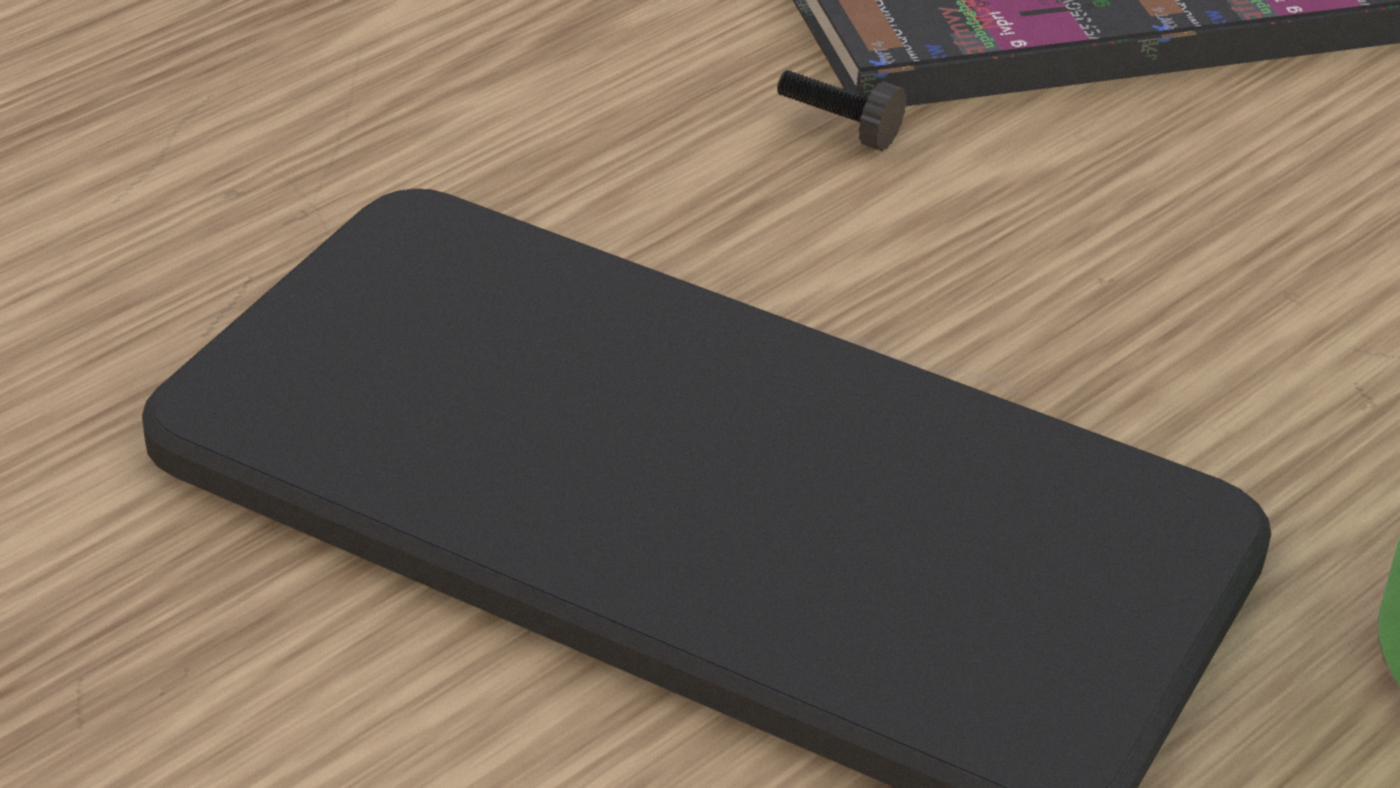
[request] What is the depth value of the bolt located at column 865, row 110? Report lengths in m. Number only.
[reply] 0.478
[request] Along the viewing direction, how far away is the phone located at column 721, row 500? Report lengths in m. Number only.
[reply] 0.399
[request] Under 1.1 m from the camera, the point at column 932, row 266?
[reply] yep
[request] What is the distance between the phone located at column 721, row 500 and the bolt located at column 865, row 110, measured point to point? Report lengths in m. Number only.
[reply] 0.106
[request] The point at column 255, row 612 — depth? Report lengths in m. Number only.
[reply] 0.389
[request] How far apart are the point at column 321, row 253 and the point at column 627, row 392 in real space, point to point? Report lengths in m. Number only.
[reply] 0.061
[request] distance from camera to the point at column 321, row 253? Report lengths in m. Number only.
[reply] 0.442
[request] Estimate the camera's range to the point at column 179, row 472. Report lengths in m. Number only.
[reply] 0.407
